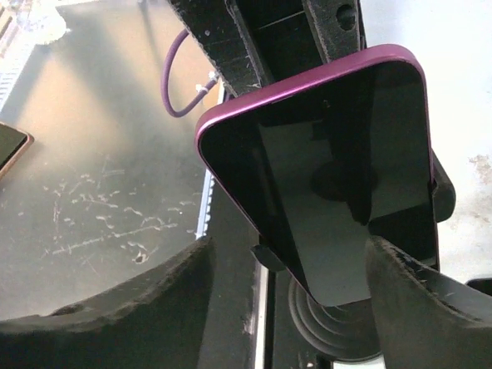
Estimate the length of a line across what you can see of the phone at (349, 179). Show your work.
True size ≈ 6.9 cm
Opposite edges: (248, 218), (431, 148)
Size in pixels = √((431 − 248)² + (218 − 148)²) = 196 px
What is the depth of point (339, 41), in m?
0.141
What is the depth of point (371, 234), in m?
0.154
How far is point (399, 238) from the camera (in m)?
0.157
